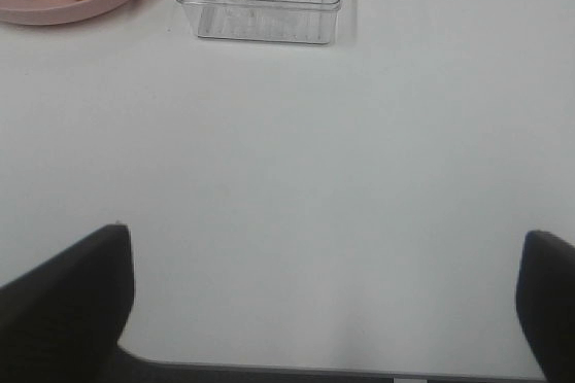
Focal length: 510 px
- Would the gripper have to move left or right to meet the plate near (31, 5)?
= left
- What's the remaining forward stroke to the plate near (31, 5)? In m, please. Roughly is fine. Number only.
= 0.37
